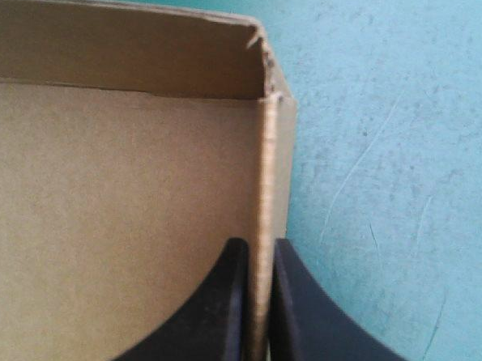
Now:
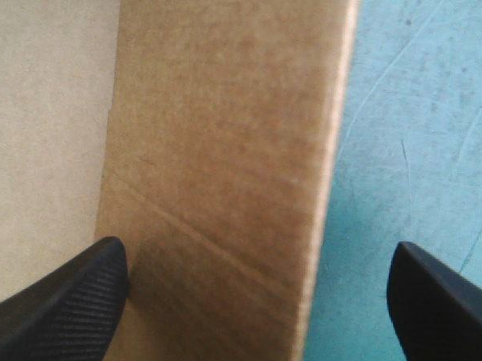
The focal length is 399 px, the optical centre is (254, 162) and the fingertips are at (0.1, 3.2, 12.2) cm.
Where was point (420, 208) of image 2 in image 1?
[391, 282]
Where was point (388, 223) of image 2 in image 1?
[366, 297]
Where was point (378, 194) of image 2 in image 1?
[356, 271]
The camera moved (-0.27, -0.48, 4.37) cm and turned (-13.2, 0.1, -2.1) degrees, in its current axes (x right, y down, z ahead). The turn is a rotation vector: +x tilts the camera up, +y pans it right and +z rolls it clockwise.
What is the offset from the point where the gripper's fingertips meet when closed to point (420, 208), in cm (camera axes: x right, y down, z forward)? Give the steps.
In image 1: (391, 282)
Lens distortion: small
With the camera's turn undone = (391, 282) rotated by (13.2, -0.1, 2.1) degrees = (382, 191)
Parallax in x = 382 - 420 = -38 px
Pixels from centre = 382 - 254 = 128 px
Depth = (focal length * move right - pixels from centre * move ahead) / parallax = (399 * (-0.27) - 128 * 4.37) / (-38) = (-107.73 - 559.36) / (-38) = -667.09 / (-38) = 17.6 cm
Right of the camera = (x - centre x) * depth / focal length = (420 - 254) * 17.6 / 399 = 7.3 cm
Down from the camera = (y - centre y) * depth / focal length = (208 - 162) * 17.6 / 399 = 2.0 cm
Offset = (right, down, depth) - fingertips = (7.3, 2.0, 17.6) - (0.1, 3.2, 12.2) = (7.2, -1.2, 5.4) cm
Between the fingers? no
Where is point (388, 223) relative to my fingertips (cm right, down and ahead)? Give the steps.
In image 1: (366, 297)
Lens distortion: small
With the camera's turn undone = (366, 297) rotated by (13.2, -0.1, 2.1) degrees = (357, 204)
Parallax in x = 357 - 388 = -31 px
Pixels from centre = 357 - 254 = 103 px
Depth = (focal length * move right - pixels from centre * move ahead) / parallax = (399 * (-0.27) - 103 * 4.37) / (-31) = (-107.73 - 450.11) / (-31) = -557.84 / (-31) = 18.0 cm
Right of the camera = (x - centre x) * depth / focal length = (388 - 254) * 18.0 / 399 = 6.0 cm
Down from the camera = (y - centre y) * depth / focal length = (223 - 162) * 18.0 / 399 = 2.8 cm
Offset = (right, down, depth) - fingertips = (6.0, 2.8, 18.0) - (0.1, 3.2, 12.2) = (5.9, -0.4, 5.8) cm
Between the fingers? no
